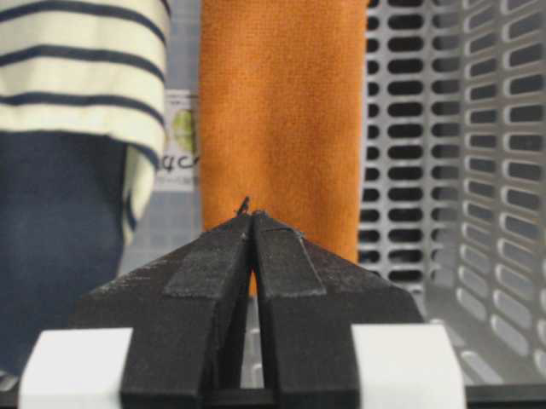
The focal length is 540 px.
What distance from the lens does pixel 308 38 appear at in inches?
9.79

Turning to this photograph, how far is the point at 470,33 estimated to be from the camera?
311mm

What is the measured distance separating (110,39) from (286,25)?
7.8 centimetres

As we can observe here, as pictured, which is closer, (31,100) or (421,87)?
(31,100)

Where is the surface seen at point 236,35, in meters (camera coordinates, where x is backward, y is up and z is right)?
(-0.249, 0.076, -0.012)

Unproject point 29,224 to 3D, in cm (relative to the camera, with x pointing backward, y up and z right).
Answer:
(-26.1, -1.1, -11.3)

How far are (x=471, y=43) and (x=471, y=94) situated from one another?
0.096 ft

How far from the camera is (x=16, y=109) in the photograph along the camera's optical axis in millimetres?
222

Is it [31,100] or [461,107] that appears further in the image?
[461,107]

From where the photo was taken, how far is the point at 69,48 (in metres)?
0.221

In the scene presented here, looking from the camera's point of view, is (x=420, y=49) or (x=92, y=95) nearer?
(x=92, y=95)

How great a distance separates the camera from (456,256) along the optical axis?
348mm

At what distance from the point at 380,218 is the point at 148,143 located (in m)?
0.176

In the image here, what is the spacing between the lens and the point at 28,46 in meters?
0.221

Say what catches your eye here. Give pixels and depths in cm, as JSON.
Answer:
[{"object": "cloth", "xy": [277, 112], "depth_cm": 25.5}, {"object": "cream-and-navy slipper", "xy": [78, 77], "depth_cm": 22.2}, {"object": "slotted basket walls", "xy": [478, 170], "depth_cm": 32.1}]

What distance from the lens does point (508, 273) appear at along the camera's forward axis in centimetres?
30.0

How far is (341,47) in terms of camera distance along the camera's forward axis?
0.249m

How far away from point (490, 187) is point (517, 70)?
0.071 m
